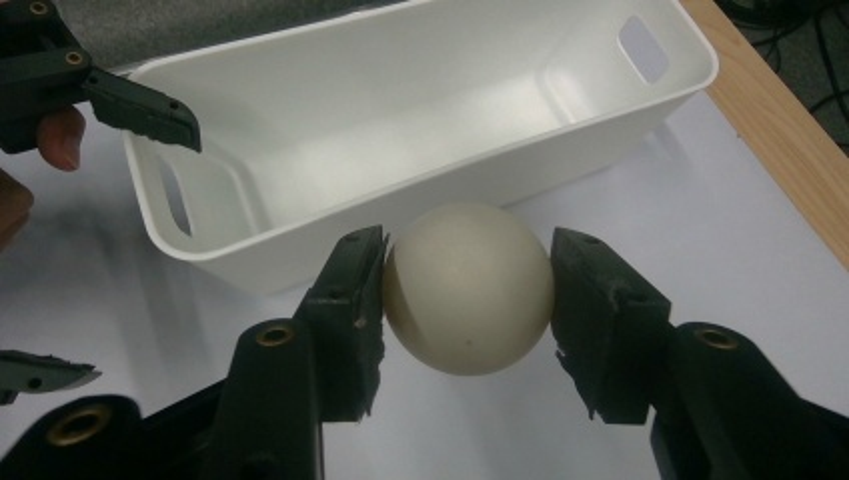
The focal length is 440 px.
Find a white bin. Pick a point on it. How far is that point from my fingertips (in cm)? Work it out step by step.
Where the fingertips would meet: pixel (458, 265), depth ≈ 11.2 cm
White bin: pixel (385, 113), depth ≈ 28.9 cm
Ahead = object depth − fingertip depth = 28.9 − 11.2 = 17.7 cm
Right of the fingertips ≈ -3.4 cm
Down from the fingertips ≈ -9.1 cm
Total distance = √(ahead² + right² + down²) = √(17.7² + (-3.4)² + (-9.1)²) = 20.2 cm
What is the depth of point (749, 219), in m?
0.30
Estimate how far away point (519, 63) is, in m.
0.30
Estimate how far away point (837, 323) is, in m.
0.28
